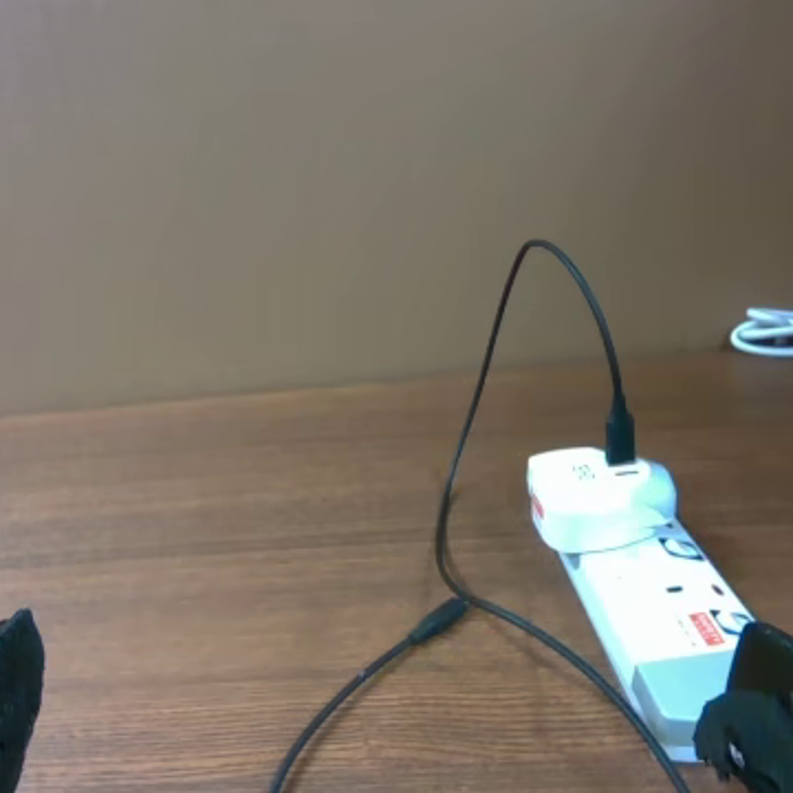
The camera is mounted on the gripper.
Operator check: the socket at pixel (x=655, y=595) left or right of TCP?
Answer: right
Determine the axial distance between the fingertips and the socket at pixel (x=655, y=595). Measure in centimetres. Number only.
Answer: 18.8
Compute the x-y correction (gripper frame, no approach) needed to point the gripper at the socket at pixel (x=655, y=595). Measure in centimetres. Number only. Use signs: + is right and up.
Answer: (12.3, -14.8)
